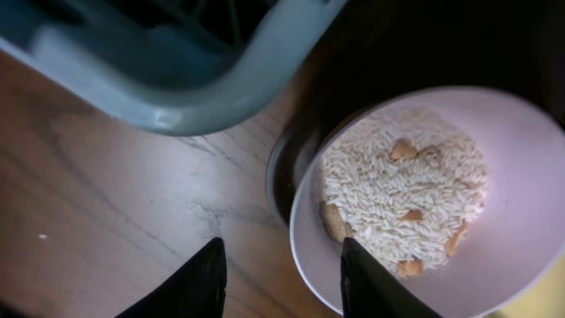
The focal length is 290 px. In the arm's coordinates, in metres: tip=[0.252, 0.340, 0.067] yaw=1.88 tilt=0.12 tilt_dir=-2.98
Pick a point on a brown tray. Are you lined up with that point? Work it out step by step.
Brown tray: pixel (282, 168)
Where the gripper would land: (278, 186)
Offset right in the picture ≈ 0.002 m
Offset up in the picture ≈ 0.009 m
Picture right, in the arm's axes = (cos(yaw), sin(yaw)) = (cos(1.88), sin(1.88)) = (-0.304, 0.953)
Picture up, in the arm's axes = (-sin(yaw), cos(yaw)) = (-0.953, -0.304)
Move = offset right * picture right + offset up * picture up = 0.002 * (-0.304, 0.953) + 0.009 * (-0.953, -0.304) = (-0.009, -0.001) m
Target = tip + move = (0.252, 0.340) + (-0.009, -0.001) = (0.243, 0.339) m
Length of the move = sqrt((-0.009)^2 + (-0.001)^2) = 0.009 m
Lined up (within 0.02 m)? 0.009 < 0.02, so yes
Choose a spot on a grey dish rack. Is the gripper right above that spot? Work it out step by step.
Grey dish rack: pixel (177, 79)
Where the gripper would land: (278, 186)
Offset right in the picture ≈ -0.023 m
Offset up in the picture ≈ 0.059 m
Picture right, in the arm's axes = (cos(yaw), sin(yaw)) = (cos(1.88), sin(1.88)) = (-0.304, 0.953)
Picture up, in the arm's axes = (-sin(yaw), cos(yaw)) = (-0.953, -0.304)
Move = offset right * picture right + offset up * picture up = -0.023 * (-0.304, 0.953) + 0.059 * (-0.953, -0.304) = (-0.049, -0.040) m
Target = tip + move = (0.252, 0.340) + (-0.049, -0.040) = (0.203, 0.300) m
Length of the move = sqrt((-0.049)^2 + (-0.040)^2) = 0.063 m
Lined up (within 0.02 m)? 0.063 >= 0.02, so no
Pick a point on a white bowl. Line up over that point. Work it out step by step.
White bowl: pixel (530, 159)
Where the gripper would land: (278, 186)
Offset right in the picture ≈ 0.122 m
Offset up in the picture ≈ 0.021 m
Picture right, in the arm's axes = (cos(yaw), sin(yaw)) = (cos(1.88), sin(1.88)) = (-0.304, 0.953)
Picture up, in the arm's axes = (-sin(yaw), cos(yaw)) = (-0.953, -0.304)
Move = offset right * picture right + offset up * picture up = 0.122 * (-0.304, 0.953) + 0.021 * (-0.953, -0.304) = (-0.057, 0.110) m
Target = tip + move = (0.252, 0.340) + (-0.057, 0.110) = (0.195, 0.450) m
Length of the move = sqrt((-0.057)^2 + 0.110^2) = 0.124 m
Already lined up (within 0.02 m)? 0.124 >= 0.02, so no
